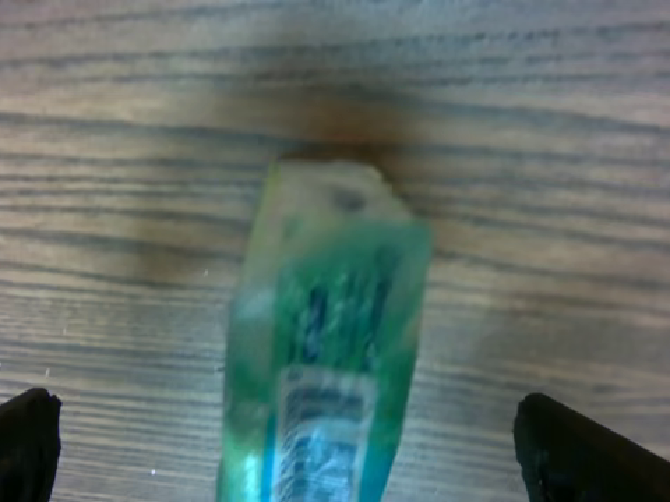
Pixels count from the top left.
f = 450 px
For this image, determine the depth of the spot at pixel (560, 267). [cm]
About 11 centimetres.
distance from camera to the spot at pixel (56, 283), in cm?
About 12 centimetres.
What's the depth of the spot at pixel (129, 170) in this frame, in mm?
About 111 millimetres.
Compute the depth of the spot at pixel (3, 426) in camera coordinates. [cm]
About 7 centimetres.
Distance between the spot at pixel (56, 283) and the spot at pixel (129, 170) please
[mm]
About 41 millimetres.
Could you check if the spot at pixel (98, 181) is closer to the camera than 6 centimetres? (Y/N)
N.
